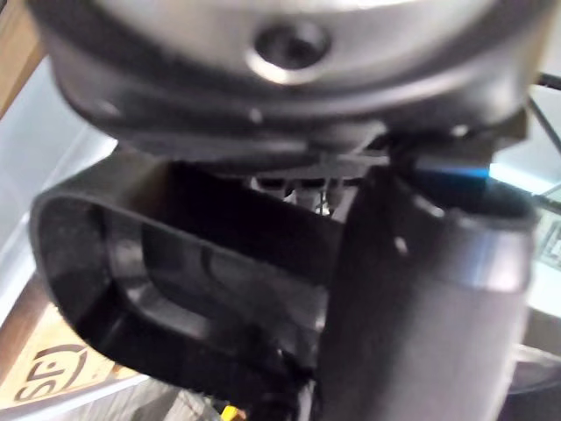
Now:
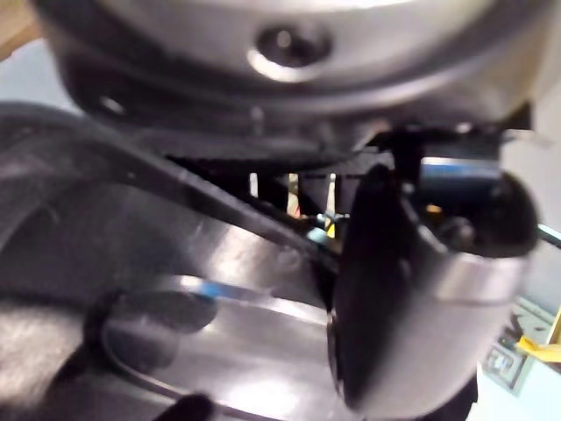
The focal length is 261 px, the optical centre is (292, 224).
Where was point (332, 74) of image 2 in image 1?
moved
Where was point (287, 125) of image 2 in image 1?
on the gripper
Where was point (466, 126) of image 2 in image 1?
on the gripper
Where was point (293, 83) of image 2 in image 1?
moved
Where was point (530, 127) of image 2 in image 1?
on the gripper
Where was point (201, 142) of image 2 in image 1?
on the gripper
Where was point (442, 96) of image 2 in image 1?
on the gripper
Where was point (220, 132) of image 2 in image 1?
on the gripper
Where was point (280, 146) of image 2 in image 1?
on the gripper
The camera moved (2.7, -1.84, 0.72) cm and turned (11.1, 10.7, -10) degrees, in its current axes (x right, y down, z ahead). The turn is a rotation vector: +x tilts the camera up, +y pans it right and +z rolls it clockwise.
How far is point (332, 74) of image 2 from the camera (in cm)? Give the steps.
Same point in image 1: it moved, so can't triangulate
Depth ~ 4.3 cm
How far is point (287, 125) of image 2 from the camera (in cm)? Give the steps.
Same point in image 1: it moves with the camera, so can't triangulate
Depth ~ 4.8 cm
